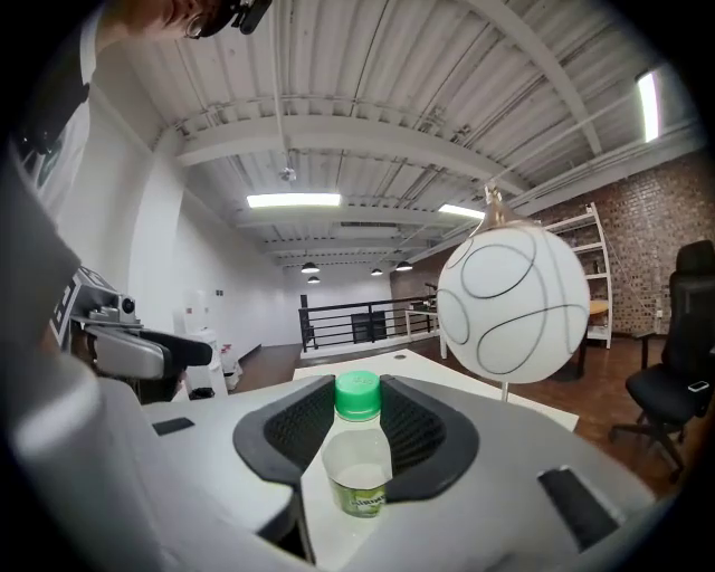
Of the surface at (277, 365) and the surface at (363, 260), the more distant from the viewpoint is the surface at (363, 260).
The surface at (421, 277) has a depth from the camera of six hundred twenty-five centimetres.
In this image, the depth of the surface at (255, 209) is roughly two hundred ninety-one centimetres.
